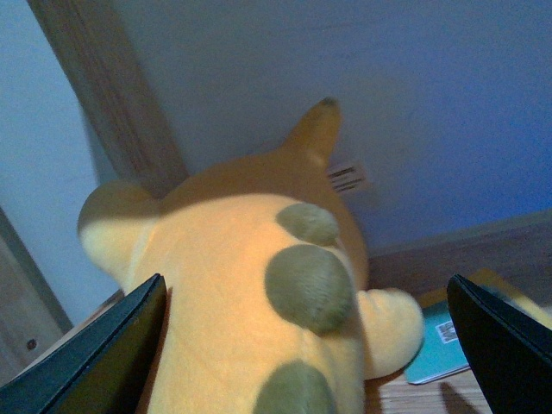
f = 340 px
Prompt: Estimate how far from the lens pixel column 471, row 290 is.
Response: 9.4 centimetres

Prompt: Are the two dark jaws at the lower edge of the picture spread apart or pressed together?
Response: Spread apart

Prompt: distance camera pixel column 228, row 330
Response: 8.7 centimetres

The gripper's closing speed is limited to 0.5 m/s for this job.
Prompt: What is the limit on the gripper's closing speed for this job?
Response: The closing speed is limited to 0.5 m/s.

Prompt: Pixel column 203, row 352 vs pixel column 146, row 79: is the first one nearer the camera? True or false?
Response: True

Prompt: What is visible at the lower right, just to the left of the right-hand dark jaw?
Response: It is a flat teal item bearing a small white label.

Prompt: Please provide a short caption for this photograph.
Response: Cream plush toy with grey-green spots

